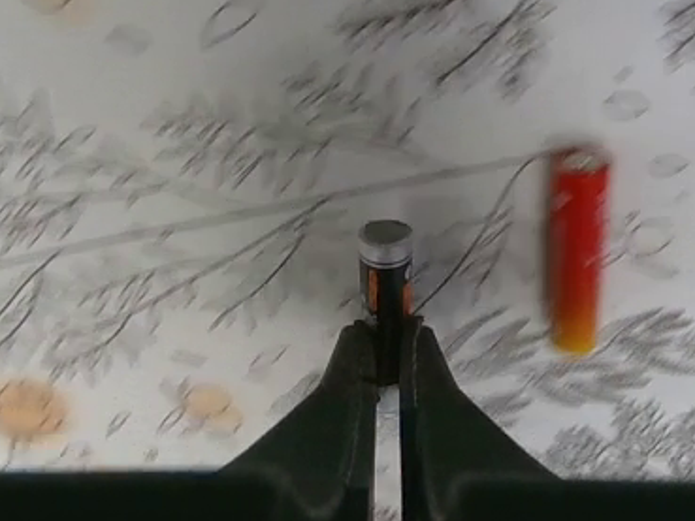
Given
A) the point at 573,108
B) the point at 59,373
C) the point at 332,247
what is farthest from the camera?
the point at 59,373

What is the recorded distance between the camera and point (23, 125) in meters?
0.138

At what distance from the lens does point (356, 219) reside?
5.67 inches

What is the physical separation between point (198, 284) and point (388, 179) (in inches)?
1.86

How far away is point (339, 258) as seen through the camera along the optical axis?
5.91 inches

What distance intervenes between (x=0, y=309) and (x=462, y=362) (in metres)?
0.101

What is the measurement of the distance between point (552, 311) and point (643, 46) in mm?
53

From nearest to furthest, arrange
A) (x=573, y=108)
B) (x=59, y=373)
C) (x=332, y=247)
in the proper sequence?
(x=573, y=108)
(x=332, y=247)
(x=59, y=373)

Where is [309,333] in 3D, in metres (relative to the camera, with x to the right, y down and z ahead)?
(-0.008, 0.016, 0.162)

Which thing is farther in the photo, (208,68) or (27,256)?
(27,256)

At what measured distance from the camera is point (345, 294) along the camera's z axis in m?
0.155

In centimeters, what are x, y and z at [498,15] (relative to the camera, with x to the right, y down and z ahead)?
(2.5, -4.0, 11.8)

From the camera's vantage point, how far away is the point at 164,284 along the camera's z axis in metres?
0.158

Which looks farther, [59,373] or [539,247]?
[59,373]

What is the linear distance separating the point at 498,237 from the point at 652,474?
0.278 feet

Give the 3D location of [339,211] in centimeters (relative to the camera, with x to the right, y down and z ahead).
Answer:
(-0.1, -0.9, 14.3)

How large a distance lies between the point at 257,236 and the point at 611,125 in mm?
70

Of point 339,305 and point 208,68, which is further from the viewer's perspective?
point 339,305

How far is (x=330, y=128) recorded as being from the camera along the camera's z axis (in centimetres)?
13.3

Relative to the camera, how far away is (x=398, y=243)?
0.133 m

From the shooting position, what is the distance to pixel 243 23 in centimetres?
12.3

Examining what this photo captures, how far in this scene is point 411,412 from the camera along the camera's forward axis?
0.097m

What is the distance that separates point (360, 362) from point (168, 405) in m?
0.076
